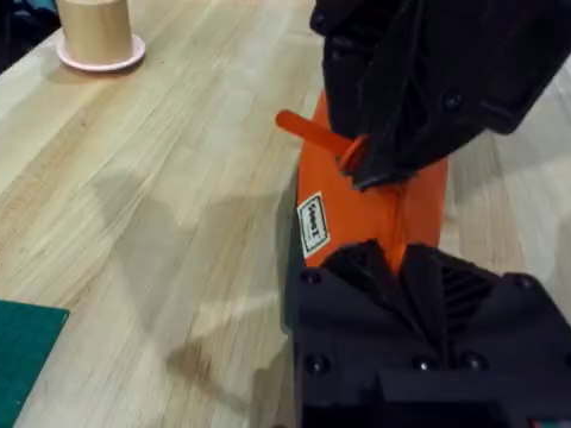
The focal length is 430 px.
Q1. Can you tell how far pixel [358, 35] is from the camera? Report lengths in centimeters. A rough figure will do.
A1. Around 17 centimeters

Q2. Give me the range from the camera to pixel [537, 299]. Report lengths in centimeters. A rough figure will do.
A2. Around 14 centimeters

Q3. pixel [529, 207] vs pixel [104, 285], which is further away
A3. Pixel [529, 207]

